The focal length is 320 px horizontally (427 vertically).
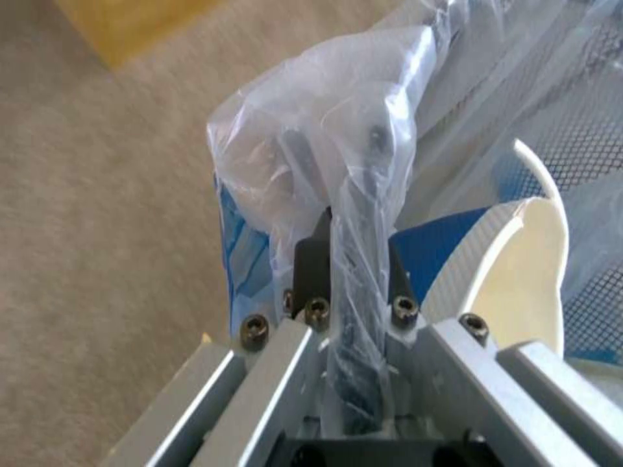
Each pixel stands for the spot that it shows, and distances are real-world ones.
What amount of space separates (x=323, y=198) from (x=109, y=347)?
0.379 metres

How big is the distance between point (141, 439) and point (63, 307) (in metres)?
0.427

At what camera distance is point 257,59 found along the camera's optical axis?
60.4 centimetres

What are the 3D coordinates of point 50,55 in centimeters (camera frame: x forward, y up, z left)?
(49.3, 21.4, 41.1)

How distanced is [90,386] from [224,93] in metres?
0.389

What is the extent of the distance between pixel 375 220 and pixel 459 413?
0.160 feet

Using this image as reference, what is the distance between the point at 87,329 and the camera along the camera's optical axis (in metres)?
0.388

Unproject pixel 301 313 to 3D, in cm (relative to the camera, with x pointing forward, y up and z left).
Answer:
(10.3, -1.9, 0.3)

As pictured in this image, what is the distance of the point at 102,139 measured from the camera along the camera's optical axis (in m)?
0.472

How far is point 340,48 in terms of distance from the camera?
5.65 inches

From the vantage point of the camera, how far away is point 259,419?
65 mm

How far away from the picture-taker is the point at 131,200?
1.488 feet

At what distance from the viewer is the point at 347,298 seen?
0.331 ft

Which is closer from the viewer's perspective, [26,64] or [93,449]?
[93,449]

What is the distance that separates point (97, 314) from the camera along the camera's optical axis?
0.396 m

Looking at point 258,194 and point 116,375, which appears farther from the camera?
point 116,375

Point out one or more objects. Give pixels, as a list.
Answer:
- paper cup (520, 272)

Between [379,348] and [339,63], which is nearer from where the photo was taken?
[379,348]
